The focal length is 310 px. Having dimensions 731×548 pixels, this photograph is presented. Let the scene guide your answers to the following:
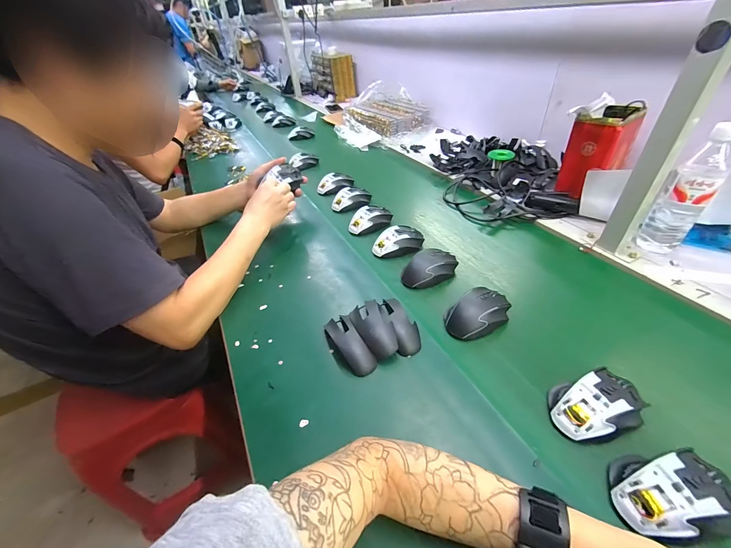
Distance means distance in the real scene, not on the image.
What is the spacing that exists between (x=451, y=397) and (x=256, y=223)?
47.7 cm

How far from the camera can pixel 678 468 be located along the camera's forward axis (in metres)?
0.310

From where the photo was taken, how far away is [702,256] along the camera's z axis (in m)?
0.595

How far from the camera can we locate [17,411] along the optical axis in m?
1.430

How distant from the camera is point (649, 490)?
0.309 m

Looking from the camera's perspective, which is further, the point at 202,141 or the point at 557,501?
the point at 202,141

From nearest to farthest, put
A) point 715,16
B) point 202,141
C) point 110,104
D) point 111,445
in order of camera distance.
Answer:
1. point 715,16
2. point 110,104
3. point 111,445
4. point 202,141

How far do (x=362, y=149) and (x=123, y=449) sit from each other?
1139mm

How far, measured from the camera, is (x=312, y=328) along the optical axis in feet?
1.715

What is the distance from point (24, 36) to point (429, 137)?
104.9 centimetres

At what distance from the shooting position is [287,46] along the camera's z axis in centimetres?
171.9

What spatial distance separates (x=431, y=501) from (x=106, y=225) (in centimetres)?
53.0

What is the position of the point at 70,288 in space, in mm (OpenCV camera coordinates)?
(-414, 20, 432)

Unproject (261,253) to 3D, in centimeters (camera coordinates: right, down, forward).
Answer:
(-23.4, -4.6, 68.9)

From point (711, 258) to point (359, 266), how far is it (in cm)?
67.4

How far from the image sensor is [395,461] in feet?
0.973

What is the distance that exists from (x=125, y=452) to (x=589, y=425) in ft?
3.126

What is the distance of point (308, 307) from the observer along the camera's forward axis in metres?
0.562

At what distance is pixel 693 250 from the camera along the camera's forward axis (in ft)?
2.023

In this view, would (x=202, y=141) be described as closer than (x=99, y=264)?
No

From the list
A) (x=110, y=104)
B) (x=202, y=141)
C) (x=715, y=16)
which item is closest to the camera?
(x=715, y=16)

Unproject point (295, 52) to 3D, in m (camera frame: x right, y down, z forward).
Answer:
(-0.399, -1.256, 1.747)
